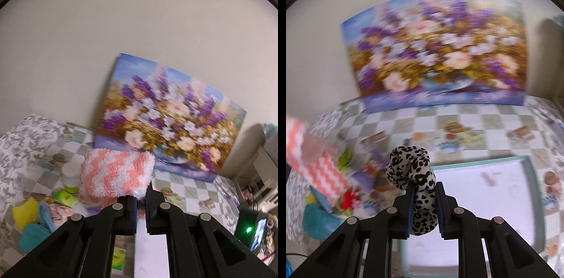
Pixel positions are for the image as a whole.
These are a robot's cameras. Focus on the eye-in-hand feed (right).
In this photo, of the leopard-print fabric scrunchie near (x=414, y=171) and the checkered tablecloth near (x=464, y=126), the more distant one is the checkered tablecloth.
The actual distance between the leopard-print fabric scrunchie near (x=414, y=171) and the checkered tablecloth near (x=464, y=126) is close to 27.5 centimetres.
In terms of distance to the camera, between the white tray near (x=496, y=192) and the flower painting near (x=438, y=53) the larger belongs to the flower painting.
